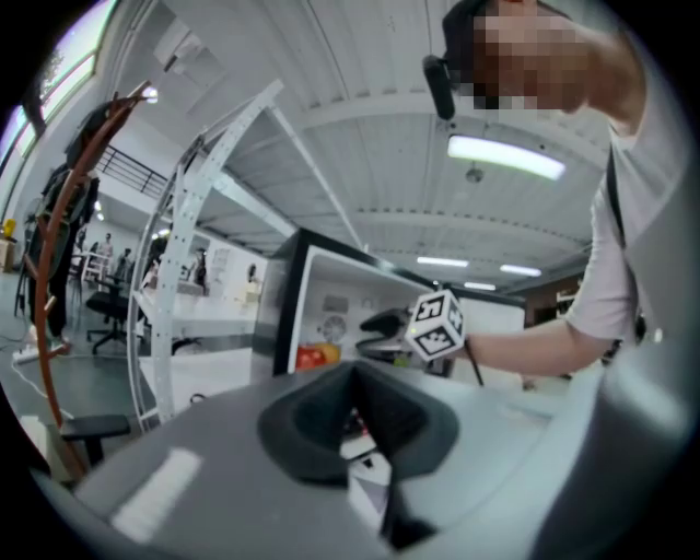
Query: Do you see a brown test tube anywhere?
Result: No
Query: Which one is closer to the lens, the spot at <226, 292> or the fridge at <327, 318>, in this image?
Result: The fridge at <327, 318>
